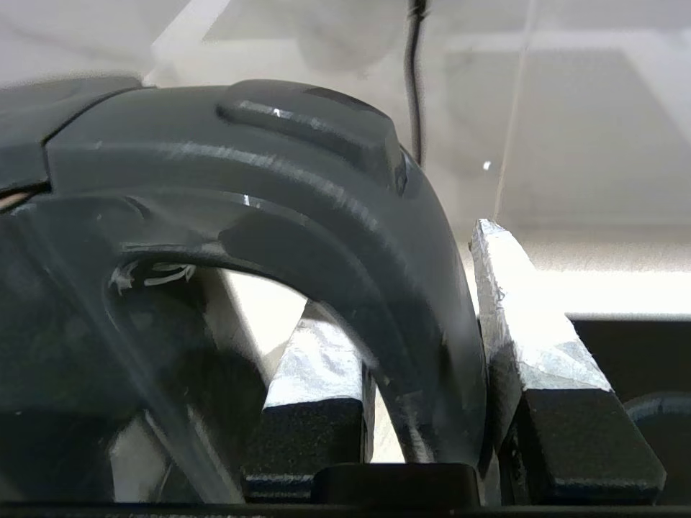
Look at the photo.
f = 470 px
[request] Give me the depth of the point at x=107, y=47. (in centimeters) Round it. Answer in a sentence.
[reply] Measured from the camera, the point at x=107, y=47 is 36 centimeters away.
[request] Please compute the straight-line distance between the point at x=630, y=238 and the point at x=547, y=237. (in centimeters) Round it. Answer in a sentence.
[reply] The actual distance between the point at x=630, y=238 and the point at x=547, y=237 is close to 8 centimeters.
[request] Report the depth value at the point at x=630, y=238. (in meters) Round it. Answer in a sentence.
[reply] The estimated depth of the point at x=630, y=238 from the camera is 0.43 meters.
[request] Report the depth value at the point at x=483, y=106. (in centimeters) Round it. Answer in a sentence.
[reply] Looking through the camera, the point at x=483, y=106 is about 35 centimeters away.
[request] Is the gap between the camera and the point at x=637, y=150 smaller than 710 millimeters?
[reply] Yes
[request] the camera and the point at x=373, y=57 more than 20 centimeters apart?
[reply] Yes
